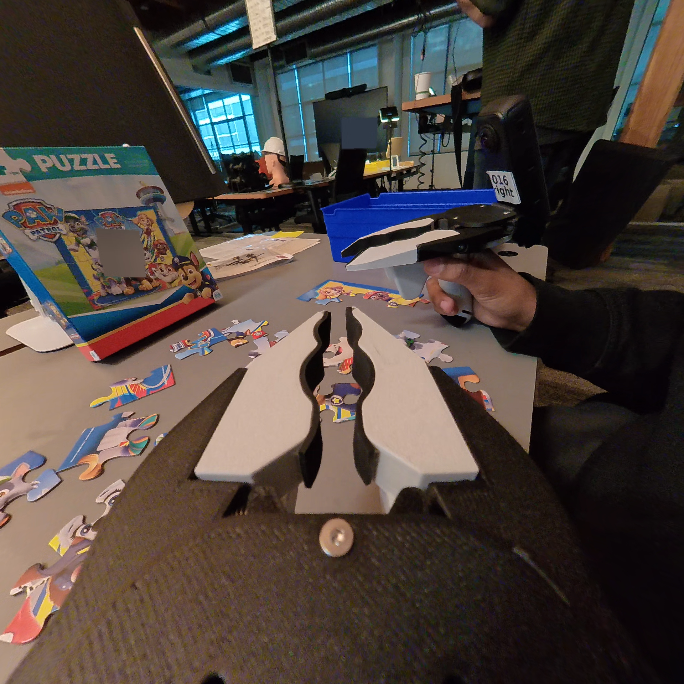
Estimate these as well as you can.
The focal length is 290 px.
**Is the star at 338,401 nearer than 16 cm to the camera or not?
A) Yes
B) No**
B

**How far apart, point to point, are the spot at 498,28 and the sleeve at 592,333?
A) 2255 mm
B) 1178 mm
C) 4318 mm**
B

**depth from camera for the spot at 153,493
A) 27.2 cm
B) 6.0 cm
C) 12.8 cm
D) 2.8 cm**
B

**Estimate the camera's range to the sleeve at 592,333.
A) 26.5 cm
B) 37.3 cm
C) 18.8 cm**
A

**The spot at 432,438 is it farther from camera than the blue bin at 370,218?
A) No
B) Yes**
A

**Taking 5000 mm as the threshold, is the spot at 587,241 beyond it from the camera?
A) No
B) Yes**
A

